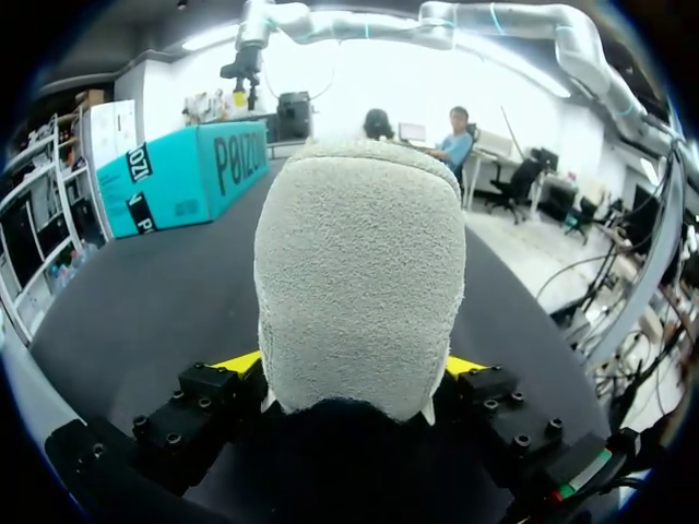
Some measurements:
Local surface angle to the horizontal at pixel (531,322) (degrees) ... 0
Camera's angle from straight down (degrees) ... 57
